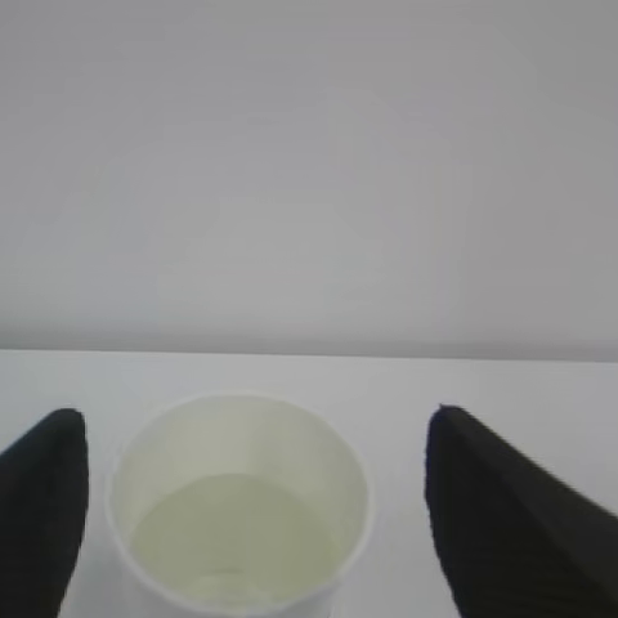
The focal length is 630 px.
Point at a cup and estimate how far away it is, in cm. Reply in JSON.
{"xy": [238, 501], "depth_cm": 23.1}
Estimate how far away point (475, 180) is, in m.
0.407
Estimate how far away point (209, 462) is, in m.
0.237
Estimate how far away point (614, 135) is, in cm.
39.7
